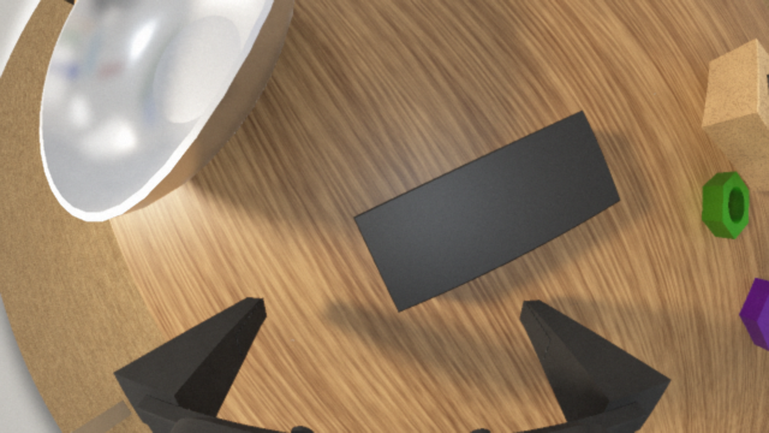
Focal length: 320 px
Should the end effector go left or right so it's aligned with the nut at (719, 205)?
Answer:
right
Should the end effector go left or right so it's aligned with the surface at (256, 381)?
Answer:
left
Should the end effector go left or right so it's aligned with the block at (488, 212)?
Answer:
right
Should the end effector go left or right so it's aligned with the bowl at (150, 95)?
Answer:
left
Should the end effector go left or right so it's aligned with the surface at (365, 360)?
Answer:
left
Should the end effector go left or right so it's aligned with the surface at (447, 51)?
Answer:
right
